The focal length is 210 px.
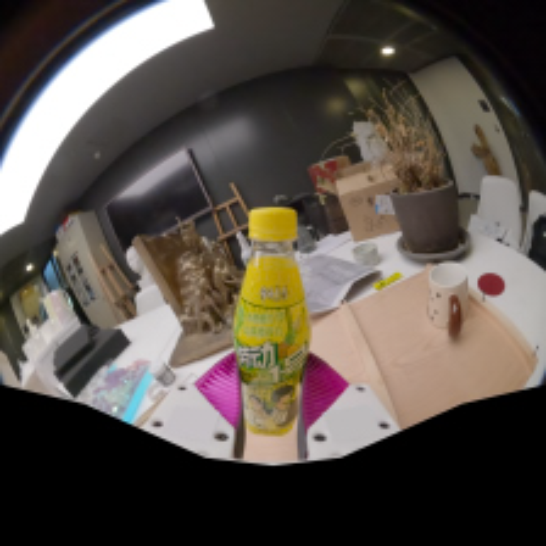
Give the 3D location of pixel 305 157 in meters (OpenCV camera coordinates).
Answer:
(0.388, -1.375, 2.269)

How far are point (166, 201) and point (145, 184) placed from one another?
0.43 m

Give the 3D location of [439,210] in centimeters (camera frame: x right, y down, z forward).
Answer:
(42.2, -15.6, 39.6)

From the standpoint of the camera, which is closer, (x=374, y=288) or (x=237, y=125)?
(x=374, y=288)

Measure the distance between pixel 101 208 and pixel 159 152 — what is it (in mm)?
1289

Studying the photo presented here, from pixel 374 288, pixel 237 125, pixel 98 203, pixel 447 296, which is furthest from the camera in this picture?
pixel 98 203

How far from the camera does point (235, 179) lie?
7.647 feet

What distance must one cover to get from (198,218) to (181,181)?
515mm

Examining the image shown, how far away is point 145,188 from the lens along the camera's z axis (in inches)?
87.10

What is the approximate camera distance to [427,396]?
7.92 inches

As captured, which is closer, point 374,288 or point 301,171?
point 374,288

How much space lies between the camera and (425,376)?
234 millimetres

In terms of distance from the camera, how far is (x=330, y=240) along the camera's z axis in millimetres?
1036

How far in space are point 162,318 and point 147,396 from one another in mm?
676

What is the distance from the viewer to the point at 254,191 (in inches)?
93.85

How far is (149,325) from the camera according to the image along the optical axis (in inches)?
40.42

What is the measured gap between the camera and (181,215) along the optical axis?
7.734ft

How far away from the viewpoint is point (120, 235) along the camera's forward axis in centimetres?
236.8

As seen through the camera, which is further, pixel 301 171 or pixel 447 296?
pixel 301 171

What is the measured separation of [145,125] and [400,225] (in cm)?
292.3

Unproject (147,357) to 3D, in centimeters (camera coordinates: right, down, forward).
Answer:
(-49.2, 33.2, 67.8)

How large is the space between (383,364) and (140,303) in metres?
2.05

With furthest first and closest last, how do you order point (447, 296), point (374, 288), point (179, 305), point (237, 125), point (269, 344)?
1. point (237, 125)
2. point (179, 305)
3. point (374, 288)
4. point (447, 296)
5. point (269, 344)
